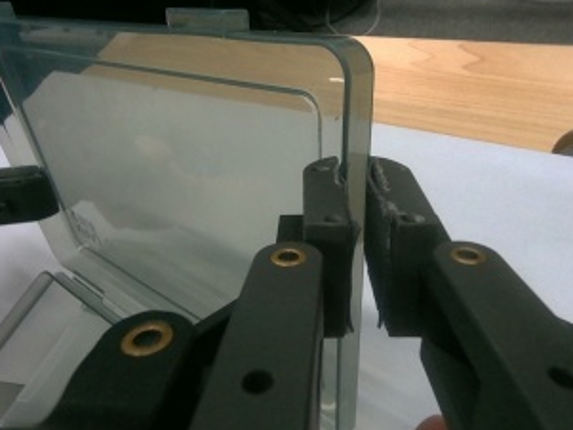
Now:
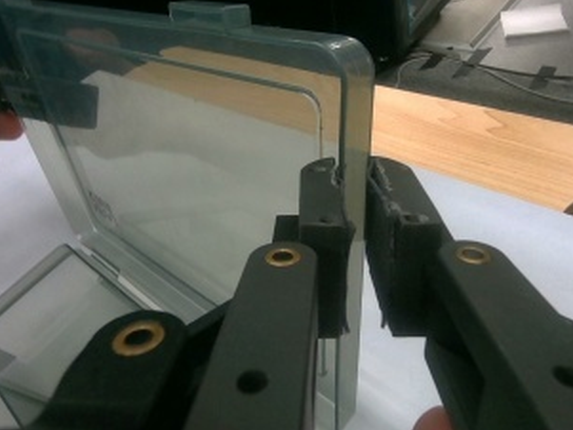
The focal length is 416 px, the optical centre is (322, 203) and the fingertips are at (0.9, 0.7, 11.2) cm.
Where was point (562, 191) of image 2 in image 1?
[550, 124]
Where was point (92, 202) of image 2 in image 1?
[74, 223]
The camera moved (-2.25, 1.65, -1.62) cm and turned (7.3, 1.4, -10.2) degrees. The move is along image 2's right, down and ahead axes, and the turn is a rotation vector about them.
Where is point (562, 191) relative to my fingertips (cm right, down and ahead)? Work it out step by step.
Same point in image 1: (550, 124)
Lens distortion: small
Without the rotation = (550, 124) rotated by (-7.3, -1.4, 10.2) degrees = (540, 218)
Disparity in y = 218 − 191 = 27 px
Pixels from centre = 218 − 203 = 15 px
Depth = (focal length × move down − pixels from centre × move ahead) / disparity = (416 × 1.65 − 15 × (-1.62)) / 27 = (686.4 − (-24.3)) / 27 = 710.7 / 27 = 26.3 cm
Right of the camera = (x − centre x) × depth / focal length = (562 − 322) × 26.3 / 416 = 15.2 cm
Down from the camera = (y − centre y) × depth / focal length = (191 − 203) × 26.3 / 416 = -0.8 cm
Offset = (right, down, depth) − fingertips = (15.2, -0.8, 26.3) − (0.9, 0.7, 11.2) = (14.3, -1.5, 15.1) cm
Is that point where the fingertips would close? no
